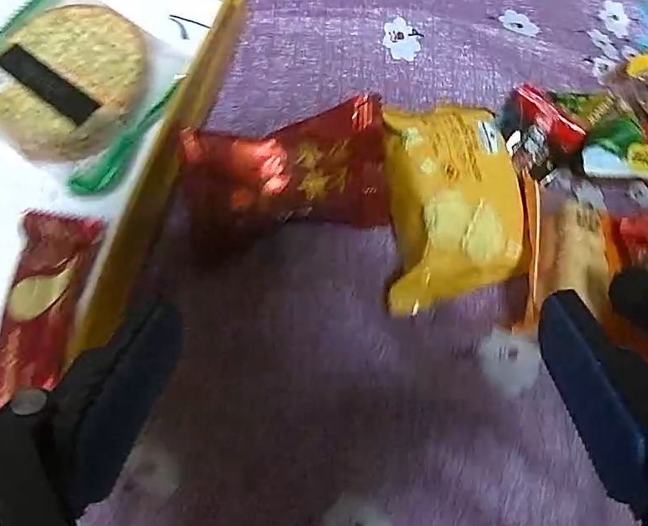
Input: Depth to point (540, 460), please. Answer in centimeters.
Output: 17.2
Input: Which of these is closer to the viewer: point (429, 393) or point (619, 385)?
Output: point (619, 385)
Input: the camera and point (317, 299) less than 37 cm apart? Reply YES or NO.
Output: YES
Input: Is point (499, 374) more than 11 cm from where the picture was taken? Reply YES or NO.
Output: YES
